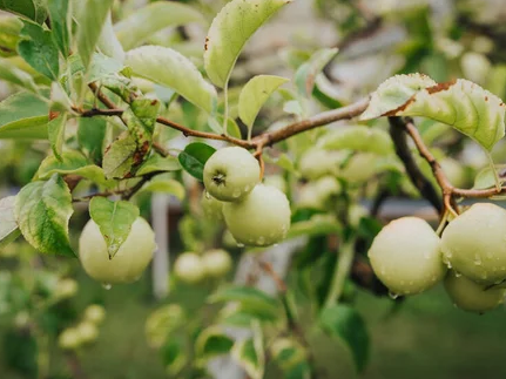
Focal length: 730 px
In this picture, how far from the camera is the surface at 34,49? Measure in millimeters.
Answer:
402 mm.
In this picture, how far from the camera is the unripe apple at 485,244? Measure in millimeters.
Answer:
397 mm.
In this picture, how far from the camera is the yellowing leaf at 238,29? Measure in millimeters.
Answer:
424 mm.
